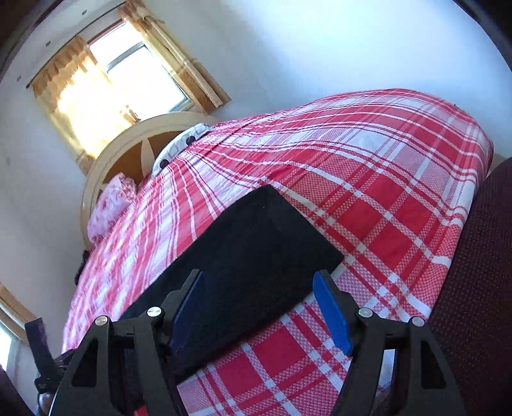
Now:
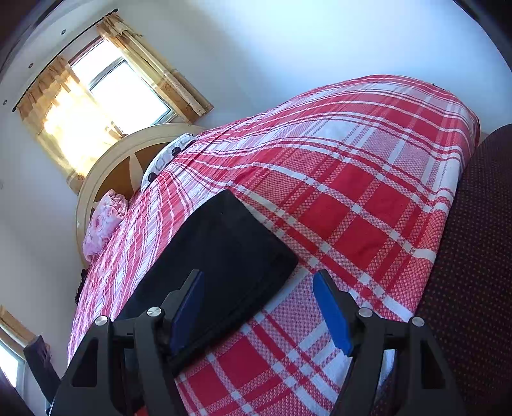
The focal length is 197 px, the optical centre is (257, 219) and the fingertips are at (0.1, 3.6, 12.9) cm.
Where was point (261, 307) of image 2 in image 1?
[302, 299]
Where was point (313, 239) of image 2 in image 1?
[351, 239]
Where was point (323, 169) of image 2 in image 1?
[359, 177]
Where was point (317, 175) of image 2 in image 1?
[353, 181]
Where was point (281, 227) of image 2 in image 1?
[321, 226]
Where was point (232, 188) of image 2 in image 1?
[267, 183]
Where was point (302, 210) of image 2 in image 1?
[340, 212]
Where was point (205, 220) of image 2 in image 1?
[246, 212]
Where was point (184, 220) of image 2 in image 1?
[208, 209]
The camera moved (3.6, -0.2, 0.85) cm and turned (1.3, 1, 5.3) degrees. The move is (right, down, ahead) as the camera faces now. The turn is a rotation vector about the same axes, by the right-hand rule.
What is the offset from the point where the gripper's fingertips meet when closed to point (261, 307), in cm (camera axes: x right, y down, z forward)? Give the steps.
Same point in image 1: (302, 299)
Lens distortion: too large to triangulate
Depth ≈ 13.7 cm
Right of the camera ≈ 0.3 cm
Down from the camera ≈ 6.6 cm
Offset = (right, down, depth) - fingertips = (0.3, 6.6, 13.7) - (0.1, 3.6, 12.9) = (0.2, 3.0, 0.8) cm
Between the fingers? no
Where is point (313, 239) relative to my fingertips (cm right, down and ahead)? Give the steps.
Same point in image 1: (351, 239)
Lens distortion: too large to triangulate
Depth ≈ 14.9 cm
Right of the camera ≈ 4.4 cm
Down from the camera ≈ 1.6 cm
Offset = (right, down, depth) - fingertips = (4.4, 1.6, 14.9) - (0.1, 3.6, 12.9) = (4.3, -2.0, 2.0) cm
Between the fingers? no
